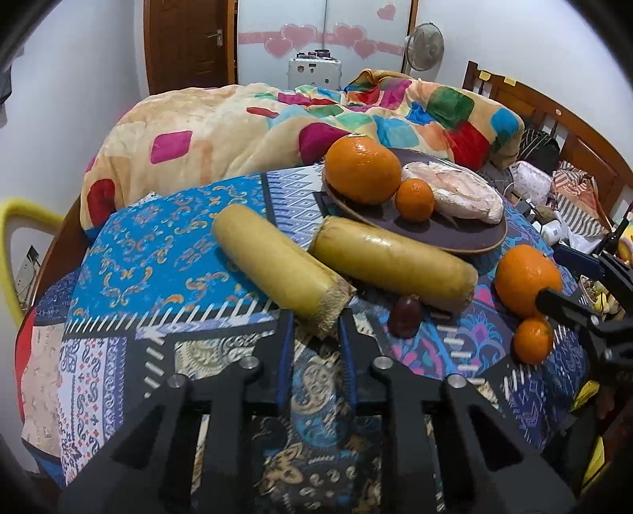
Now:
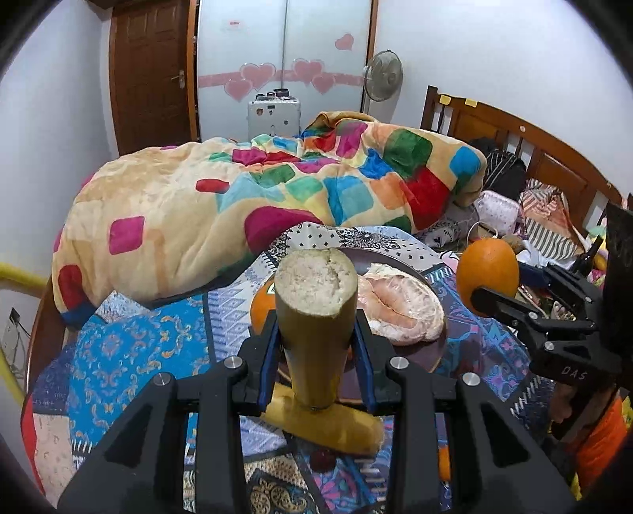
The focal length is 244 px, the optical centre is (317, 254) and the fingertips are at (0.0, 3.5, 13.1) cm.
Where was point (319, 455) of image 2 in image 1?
[402, 305]
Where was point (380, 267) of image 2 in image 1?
[438, 166]
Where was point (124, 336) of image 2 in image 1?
[165, 205]
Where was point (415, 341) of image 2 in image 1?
[480, 214]
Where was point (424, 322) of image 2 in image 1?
[488, 202]
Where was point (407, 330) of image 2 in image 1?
[474, 202]
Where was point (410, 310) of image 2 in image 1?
[472, 193]
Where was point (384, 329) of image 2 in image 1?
[453, 197]
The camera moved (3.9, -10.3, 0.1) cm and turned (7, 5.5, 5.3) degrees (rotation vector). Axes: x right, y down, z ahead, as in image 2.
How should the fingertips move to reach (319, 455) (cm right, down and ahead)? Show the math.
In image 1: (402, 305)
Lens distortion: too large to triangulate
Depth ~ 13.1 cm
Right of the camera ~ 0.2 cm
Down from the camera ~ 14.4 cm
Offset = (right, down, depth) - fingertips = (0.2, 14.4, 13.1) - (0.0, 3.5, 13.1) = (0.2, 10.9, 0.0) cm
Between the fingers? no
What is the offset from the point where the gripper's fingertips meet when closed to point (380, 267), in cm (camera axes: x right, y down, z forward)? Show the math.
In image 1: (438, 166)
Lens distortion: too large to triangulate
Depth ~ 28.0 cm
Right of the camera ~ 7.4 cm
Down from the camera ~ 1.5 cm
Offset = (right, down, depth) - fingertips = (7.4, 1.5, 28.0) - (0.0, 3.5, 13.1) = (7.4, -2.0, 14.9) cm
Between the fingers? no
